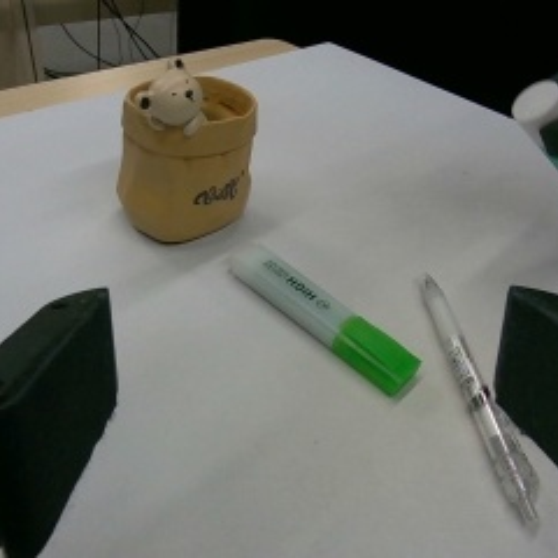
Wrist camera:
What does the green glue stick at x=384, y=363 measure across?
a: 2.3 cm
b: 1.0 cm
Answer:
a
Pick the farther one: the tan pouch-shaped holder or the pen at x=512, y=468.
a: the tan pouch-shaped holder
b: the pen
Answer:
a
